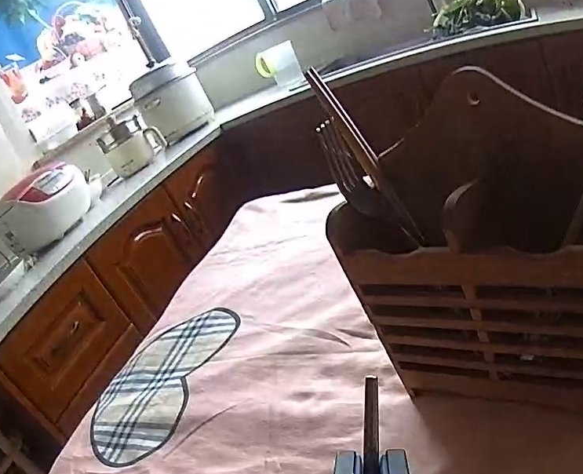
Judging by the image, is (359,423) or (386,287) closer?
(386,287)

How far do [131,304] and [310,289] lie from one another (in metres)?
0.911

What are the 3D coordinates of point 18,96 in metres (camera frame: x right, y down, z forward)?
(-1.147, -0.638, 1.743)

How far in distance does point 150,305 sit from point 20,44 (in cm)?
141.2

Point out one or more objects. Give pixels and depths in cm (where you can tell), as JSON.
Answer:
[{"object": "slatted wooden utensil holder", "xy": [504, 336], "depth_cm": 22.9}, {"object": "thin dark chopstick", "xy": [372, 414]}]

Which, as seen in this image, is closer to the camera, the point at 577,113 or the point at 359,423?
the point at 359,423

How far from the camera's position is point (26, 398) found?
945mm

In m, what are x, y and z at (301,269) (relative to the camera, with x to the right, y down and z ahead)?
(0.011, 0.035, 0.527)

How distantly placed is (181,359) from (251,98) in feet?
5.470

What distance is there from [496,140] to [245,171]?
1.545 metres

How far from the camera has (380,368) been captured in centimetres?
33.8

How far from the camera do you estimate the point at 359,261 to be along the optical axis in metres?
0.257

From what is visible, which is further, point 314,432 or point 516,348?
point 314,432

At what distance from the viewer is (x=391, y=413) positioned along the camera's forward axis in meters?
0.296

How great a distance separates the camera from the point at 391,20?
1737mm

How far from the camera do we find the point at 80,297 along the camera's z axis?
44.67 inches

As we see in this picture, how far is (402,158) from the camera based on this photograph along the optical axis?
0.912 ft

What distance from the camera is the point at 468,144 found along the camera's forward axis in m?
0.247
